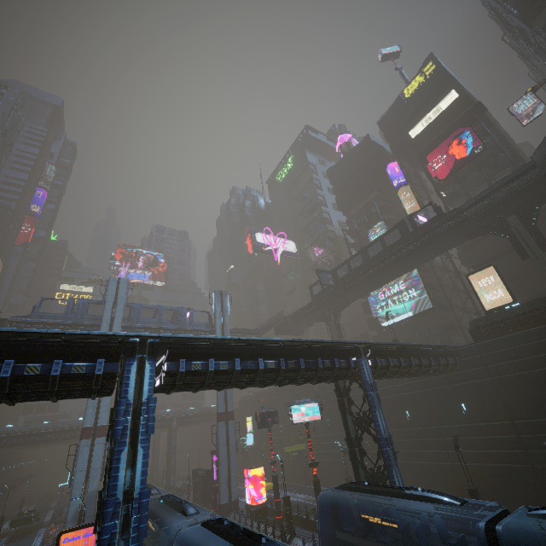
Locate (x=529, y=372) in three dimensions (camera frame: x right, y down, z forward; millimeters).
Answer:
(19368, 7509, 20625)

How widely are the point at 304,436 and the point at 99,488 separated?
228 feet

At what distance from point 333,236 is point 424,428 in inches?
1869

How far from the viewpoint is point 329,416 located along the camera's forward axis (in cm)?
3700

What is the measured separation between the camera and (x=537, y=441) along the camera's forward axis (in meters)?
19.7

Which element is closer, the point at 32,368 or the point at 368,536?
the point at 32,368

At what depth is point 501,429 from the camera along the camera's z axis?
21500 millimetres

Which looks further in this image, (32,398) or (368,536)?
(368,536)

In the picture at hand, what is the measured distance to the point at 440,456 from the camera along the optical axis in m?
24.8

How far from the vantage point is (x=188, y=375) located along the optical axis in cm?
1244

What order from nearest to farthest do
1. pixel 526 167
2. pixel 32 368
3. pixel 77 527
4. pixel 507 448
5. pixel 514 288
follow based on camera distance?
pixel 32 368 → pixel 77 527 → pixel 507 448 → pixel 526 167 → pixel 514 288

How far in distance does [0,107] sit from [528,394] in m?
103

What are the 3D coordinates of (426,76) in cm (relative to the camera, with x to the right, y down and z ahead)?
(2491, -3199, 4441)

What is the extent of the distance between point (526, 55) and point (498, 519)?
66679 millimetres

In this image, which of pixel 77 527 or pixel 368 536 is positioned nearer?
pixel 368 536

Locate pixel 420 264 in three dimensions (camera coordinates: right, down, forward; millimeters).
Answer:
(18615, -1025, 34531)

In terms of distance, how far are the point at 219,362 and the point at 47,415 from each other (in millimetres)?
91476

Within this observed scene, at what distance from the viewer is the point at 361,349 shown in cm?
1872

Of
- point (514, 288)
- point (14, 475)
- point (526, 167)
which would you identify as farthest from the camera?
point (14, 475)

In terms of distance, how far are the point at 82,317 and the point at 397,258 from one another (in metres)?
38.2

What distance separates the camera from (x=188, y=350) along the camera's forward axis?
12.4 meters

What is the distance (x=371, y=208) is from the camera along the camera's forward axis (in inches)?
2032

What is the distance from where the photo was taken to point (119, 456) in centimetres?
966
